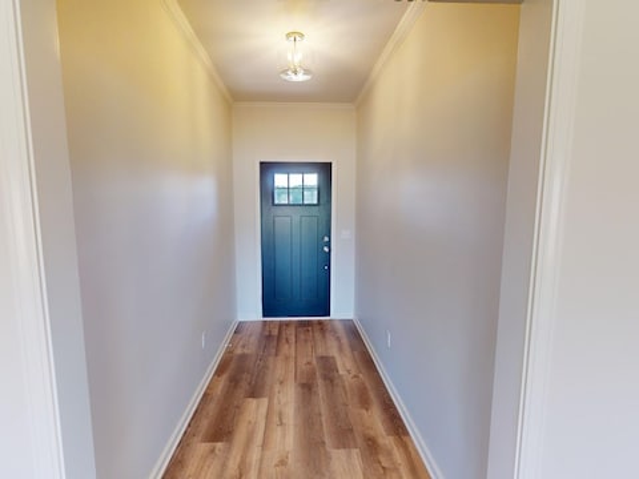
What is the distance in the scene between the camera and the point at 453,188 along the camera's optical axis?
5.89 feet

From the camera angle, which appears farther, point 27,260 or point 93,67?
point 93,67

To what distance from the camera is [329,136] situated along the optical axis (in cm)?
464

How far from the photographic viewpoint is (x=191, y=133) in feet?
8.84

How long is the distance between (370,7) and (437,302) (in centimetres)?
173

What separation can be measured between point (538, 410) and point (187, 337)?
7.06 feet

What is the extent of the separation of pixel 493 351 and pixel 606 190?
2.46 ft

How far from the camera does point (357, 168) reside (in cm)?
459

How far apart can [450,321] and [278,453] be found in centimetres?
131

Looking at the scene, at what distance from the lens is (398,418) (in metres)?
2.63

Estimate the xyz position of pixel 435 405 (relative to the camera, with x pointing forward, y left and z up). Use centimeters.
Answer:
(203, -61, -88)

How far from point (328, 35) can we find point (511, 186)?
2.13 metres

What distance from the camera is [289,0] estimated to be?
7.04 ft

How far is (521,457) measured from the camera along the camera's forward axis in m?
1.01

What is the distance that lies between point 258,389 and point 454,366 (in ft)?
5.84

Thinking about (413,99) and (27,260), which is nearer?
(27,260)

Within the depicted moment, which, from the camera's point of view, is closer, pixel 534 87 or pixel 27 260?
pixel 27 260

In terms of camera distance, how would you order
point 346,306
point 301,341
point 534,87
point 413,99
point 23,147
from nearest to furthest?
point 23,147, point 534,87, point 413,99, point 301,341, point 346,306

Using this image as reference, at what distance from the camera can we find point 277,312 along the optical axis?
486 cm

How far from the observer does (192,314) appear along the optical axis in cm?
269

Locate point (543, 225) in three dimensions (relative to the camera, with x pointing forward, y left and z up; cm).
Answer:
(93, -54, 3)

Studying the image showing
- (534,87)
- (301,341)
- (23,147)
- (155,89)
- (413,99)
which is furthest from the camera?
(301,341)

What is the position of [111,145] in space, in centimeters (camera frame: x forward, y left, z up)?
(150, 84, 38)
